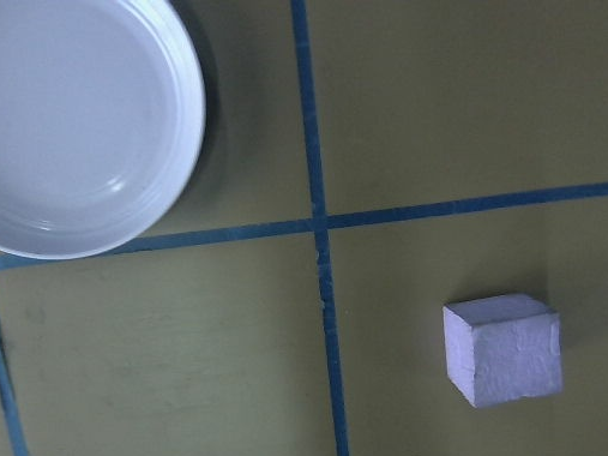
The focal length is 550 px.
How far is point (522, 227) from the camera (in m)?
0.409
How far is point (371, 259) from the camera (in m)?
0.405
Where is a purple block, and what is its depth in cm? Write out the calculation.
Pixel: (503, 339)
Endpoints: (446, 358), (559, 340)
Span in pixels = √((559 - 446)² + (358 - 340)²) = 114 px
True span ≈ 8.0 cm
Distance from the camera = focal length · true span / span in pixels = 550 · 8.0 / 114 = 38.6 cm
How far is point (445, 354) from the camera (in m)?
0.423
